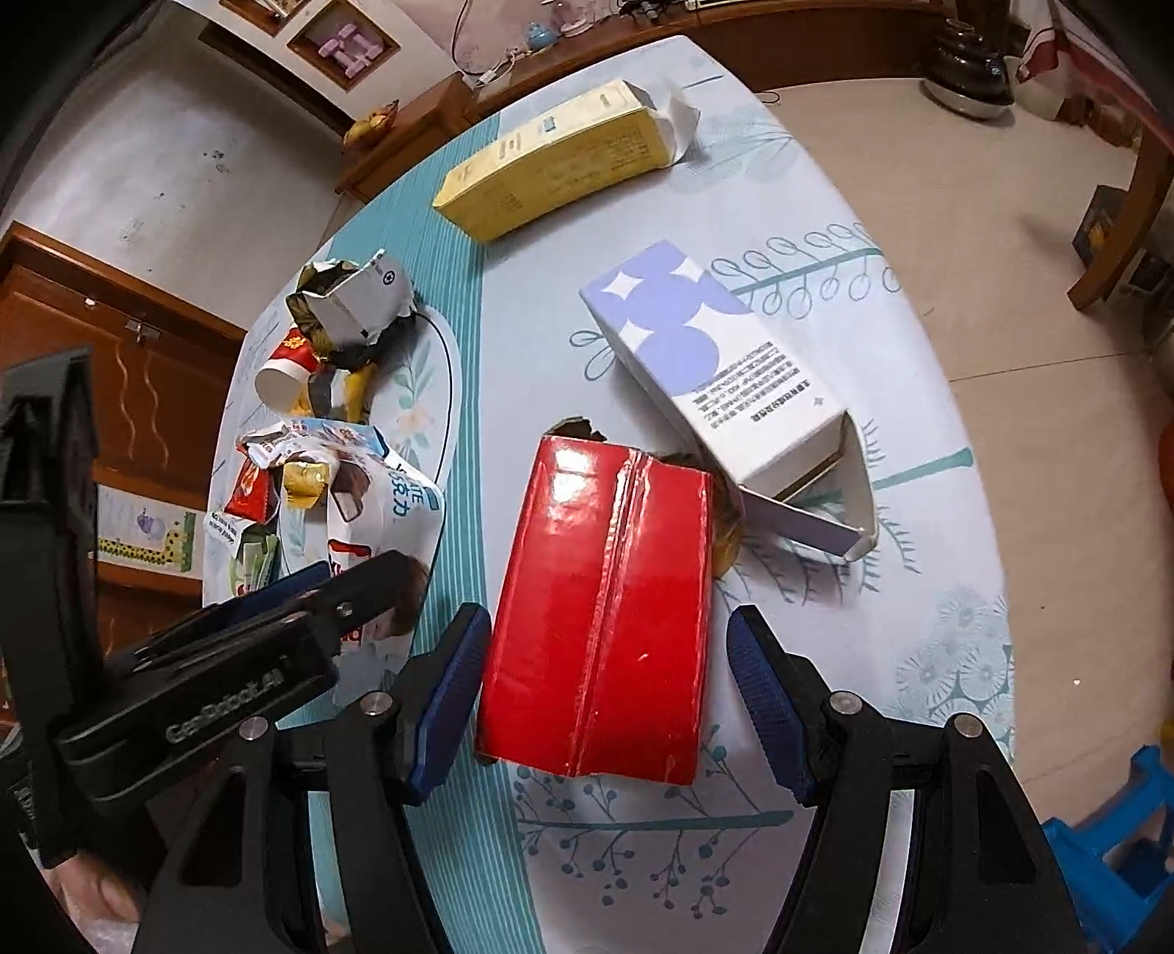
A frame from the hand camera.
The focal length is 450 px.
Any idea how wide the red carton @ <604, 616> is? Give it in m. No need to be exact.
about 0.05 meters
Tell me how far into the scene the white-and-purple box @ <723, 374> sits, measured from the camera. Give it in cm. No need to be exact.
about 12 centimeters
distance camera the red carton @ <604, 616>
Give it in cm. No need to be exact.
about 11 centimeters
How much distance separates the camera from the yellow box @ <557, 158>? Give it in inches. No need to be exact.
about 7 inches
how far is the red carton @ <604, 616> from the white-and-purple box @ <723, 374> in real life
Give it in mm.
about 72 millimeters
